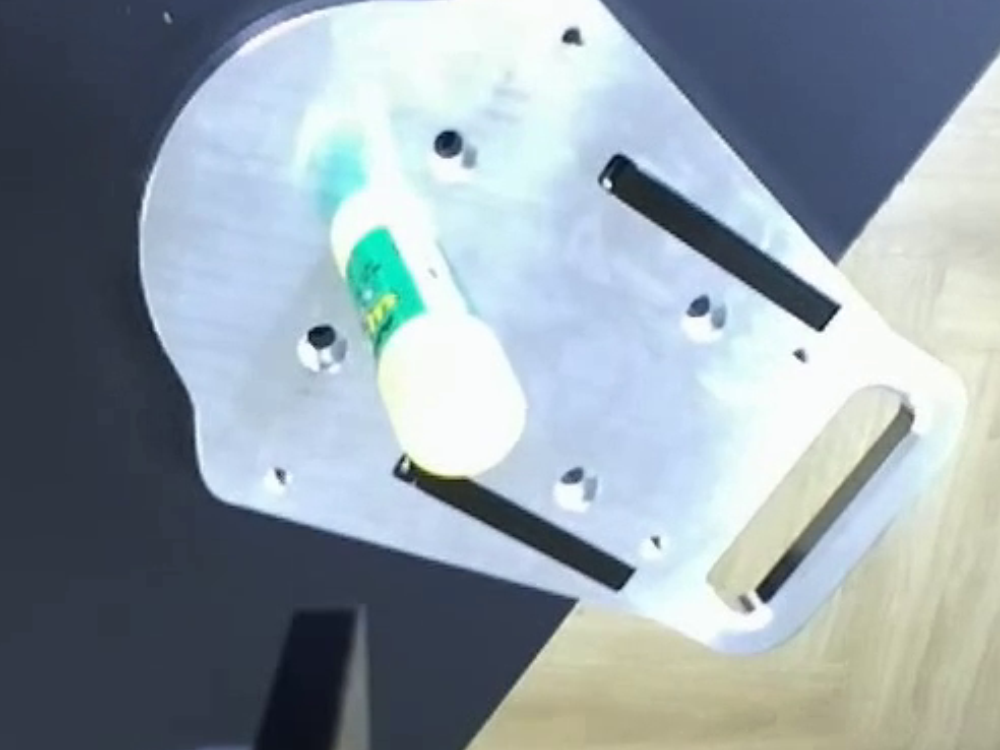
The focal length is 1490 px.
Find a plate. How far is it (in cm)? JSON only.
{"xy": [582, 318], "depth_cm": 46.8}
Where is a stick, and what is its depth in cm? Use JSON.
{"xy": [413, 328], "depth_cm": 36.1}
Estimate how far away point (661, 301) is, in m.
0.471
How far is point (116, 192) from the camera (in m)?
0.435
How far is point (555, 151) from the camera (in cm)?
43.9
